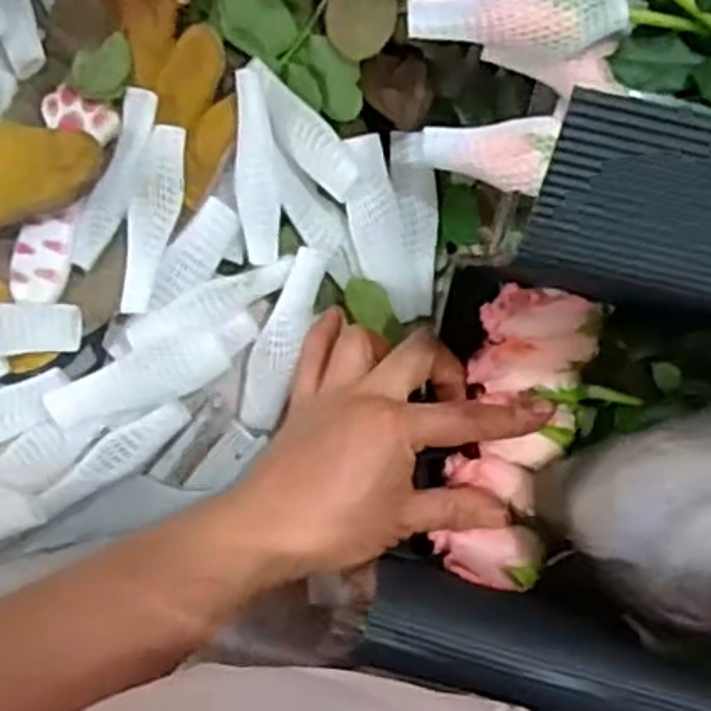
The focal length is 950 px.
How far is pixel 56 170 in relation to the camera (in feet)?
1.460

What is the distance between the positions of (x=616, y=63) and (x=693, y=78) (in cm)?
3.2

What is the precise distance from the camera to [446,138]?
473mm

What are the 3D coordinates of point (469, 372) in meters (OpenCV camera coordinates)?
(0.054, 0.009, 0.445)

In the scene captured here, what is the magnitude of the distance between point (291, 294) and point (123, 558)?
6.56 inches

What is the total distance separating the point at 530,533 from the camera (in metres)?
0.425

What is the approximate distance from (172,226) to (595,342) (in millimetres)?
209

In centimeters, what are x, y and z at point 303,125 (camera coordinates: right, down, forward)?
(-2.4, -10.7, 46.2)

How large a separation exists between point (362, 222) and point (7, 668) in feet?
0.836

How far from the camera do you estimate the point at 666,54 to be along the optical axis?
0.400 meters

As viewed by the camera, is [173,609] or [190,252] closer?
[173,609]

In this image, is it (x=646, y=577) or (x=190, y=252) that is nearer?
(x=646, y=577)

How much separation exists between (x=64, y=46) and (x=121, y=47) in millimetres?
30

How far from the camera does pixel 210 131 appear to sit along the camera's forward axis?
1.559 ft

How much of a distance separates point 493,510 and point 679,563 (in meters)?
0.112

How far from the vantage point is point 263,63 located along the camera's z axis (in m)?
0.473

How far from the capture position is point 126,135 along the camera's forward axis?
470 millimetres

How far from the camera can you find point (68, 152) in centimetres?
44.7

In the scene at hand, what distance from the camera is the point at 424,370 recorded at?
43.2 centimetres

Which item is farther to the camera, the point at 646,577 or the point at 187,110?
the point at 187,110

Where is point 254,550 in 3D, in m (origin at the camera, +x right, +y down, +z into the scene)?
(-0.040, 0.079, 0.379)
